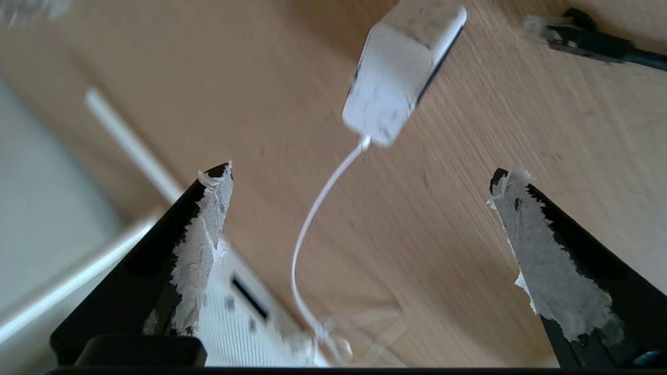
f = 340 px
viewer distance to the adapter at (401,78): 13.4 cm.
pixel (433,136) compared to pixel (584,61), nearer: Pixel (584,61).
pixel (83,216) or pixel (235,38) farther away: Pixel (83,216).
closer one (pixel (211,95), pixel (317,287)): Pixel (211,95).
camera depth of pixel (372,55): 13.4 cm.
